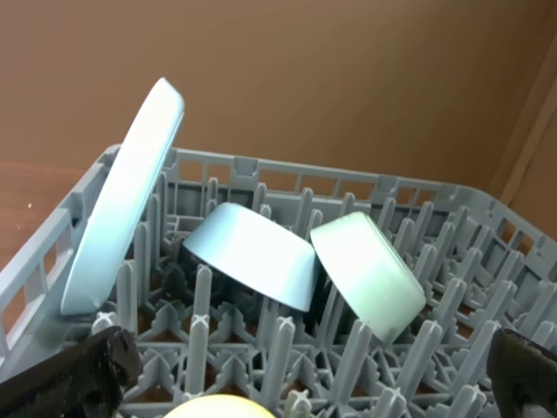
Operator: Which has more distance from the camera: the spot at pixel column 424, row 52 or the spot at pixel column 122, row 246?
(A) the spot at pixel column 122, row 246 (B) the spot at pixel column 424, row 52
Robot: B
Operator: Which has more distance from the camera: the spot at pixel column 505, row 353 or the spot at pixel column 258, row 57?
(A) the spot at pixel column 258, row 57 (B) the spot at pixel column 505, row 353
Robot: A
Operator: Which has more distance from the camera: the spot at pixel column 388, row 397 or the spot at pixel column 446, row 71?
(A) the spot at pixel column 388, row 397 (B) the spot at pixel column 446, row 71
Robot: B
Operator: Has the spot at pixel column 322, row 367 got more than 5.8 in of space between it and the camera?
(A) No (B) Yes
Robot: B
